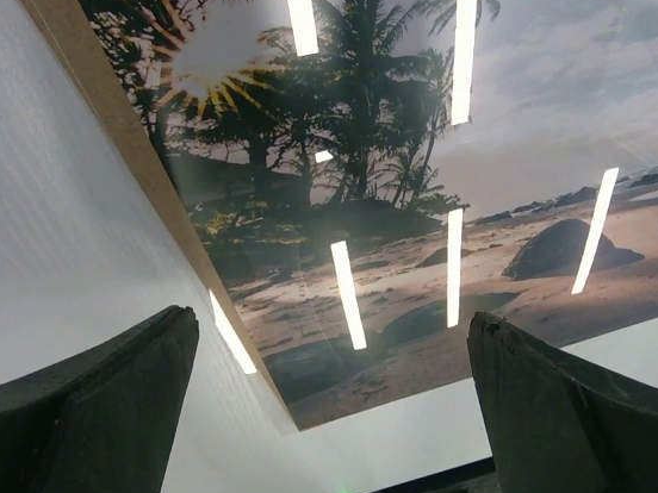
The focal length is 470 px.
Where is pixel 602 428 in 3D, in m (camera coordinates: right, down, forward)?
(0.044, 0.030, 0.073)

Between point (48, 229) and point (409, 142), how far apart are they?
11.0 centimetres

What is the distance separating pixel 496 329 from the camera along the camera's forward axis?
4.85 inches

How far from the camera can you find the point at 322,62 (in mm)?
123

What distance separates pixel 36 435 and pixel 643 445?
0.292 ft

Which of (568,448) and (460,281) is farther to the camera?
(460,281)

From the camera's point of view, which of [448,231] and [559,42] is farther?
[448,231]

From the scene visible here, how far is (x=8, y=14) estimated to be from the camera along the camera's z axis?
103mm

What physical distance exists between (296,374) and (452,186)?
0.360ft

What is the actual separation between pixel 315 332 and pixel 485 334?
8.2cm

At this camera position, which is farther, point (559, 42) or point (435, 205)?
point (435, 205)

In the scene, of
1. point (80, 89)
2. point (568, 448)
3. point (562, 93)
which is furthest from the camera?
point (562, 93)

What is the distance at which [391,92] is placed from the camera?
0.432 ft

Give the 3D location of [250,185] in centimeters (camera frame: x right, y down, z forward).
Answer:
(-2.3, -1.8, 14.2)

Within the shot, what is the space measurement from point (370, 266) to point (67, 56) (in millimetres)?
112

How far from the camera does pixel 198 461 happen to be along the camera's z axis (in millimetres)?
246

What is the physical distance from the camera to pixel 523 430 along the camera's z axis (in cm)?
10.3

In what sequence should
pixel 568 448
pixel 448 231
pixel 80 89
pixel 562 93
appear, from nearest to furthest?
pixel 568 448, pixel 80 89, pixel 562 93, pixel 448 231

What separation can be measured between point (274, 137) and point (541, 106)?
0.084 meters

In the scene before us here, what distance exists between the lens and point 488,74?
134 millimetres

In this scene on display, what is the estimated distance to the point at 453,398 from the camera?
25.9cm

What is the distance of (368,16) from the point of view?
0.118 meters

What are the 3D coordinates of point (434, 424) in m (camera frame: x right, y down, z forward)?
(0.064, 0.108, 0.277)
